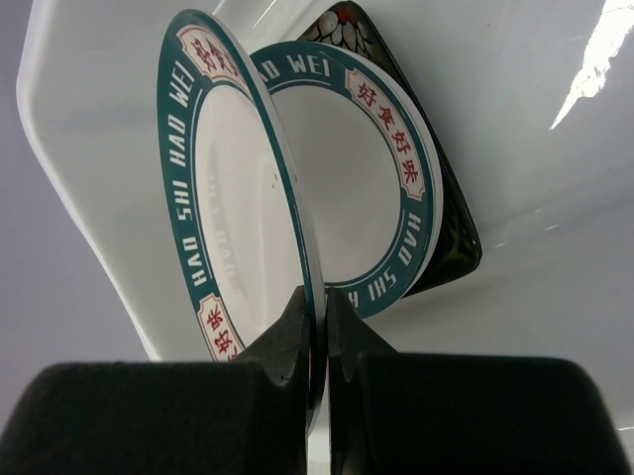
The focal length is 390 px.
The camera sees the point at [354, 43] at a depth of 10in.
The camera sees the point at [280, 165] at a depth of 4in.
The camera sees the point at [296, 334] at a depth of 4in.
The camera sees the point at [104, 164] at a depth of 13in.
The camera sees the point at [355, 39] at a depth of 10in.
